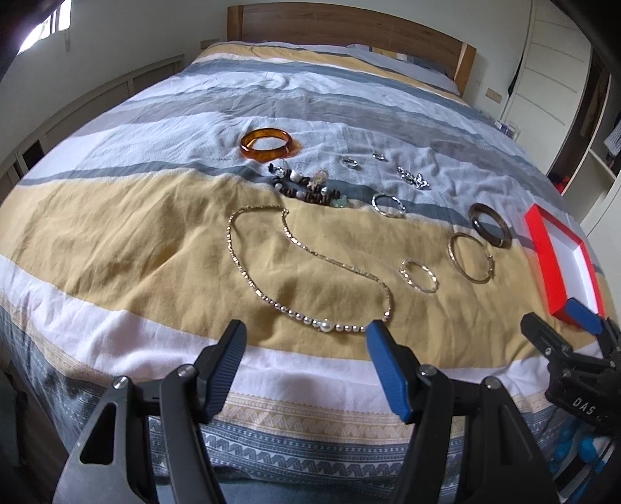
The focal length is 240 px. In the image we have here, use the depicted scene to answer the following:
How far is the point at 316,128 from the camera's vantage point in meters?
0.347

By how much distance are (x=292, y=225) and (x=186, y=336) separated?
13.1 centimetres

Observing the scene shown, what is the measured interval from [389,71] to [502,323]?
1.477 m

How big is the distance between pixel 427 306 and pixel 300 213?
141 mm

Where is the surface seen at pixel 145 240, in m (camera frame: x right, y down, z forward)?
(-0.147, -0.018, 0.179)

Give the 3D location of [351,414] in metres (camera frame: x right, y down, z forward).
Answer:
(0.024, 0.086, 0.112)

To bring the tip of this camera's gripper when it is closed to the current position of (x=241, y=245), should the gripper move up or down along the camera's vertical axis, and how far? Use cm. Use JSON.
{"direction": "up", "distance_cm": 4.8}

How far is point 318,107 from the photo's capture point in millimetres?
416

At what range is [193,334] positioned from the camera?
5.71 inches

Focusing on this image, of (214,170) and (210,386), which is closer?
(210,386)

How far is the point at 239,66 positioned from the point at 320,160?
0.986m

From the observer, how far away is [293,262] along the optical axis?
0.187 m

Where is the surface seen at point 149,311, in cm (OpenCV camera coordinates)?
(-11.9, 3.7, 14.7)

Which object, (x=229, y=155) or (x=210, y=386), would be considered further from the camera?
(x=229, y=155)

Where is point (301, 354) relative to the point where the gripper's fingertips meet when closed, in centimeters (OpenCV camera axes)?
(-0.4, 2.7, 1.8)

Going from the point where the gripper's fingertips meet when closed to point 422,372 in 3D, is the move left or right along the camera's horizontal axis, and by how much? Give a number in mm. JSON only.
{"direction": "right", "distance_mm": 41}

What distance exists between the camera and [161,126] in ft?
1.102

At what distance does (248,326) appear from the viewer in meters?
0.152

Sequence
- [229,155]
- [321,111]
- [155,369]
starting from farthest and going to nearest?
[321,111] → [229,155] → [155,369]

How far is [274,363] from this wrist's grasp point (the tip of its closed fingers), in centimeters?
4.0

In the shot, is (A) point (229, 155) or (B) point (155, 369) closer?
(B) point (155, 369)

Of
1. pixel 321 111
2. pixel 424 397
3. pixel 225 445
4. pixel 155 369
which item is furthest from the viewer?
pixel 321 111

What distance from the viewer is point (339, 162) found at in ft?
0.936

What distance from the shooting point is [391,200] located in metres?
0.261

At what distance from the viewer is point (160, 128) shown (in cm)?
33.0

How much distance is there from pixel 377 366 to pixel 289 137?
1.008 ft

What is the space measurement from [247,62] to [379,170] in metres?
1.143
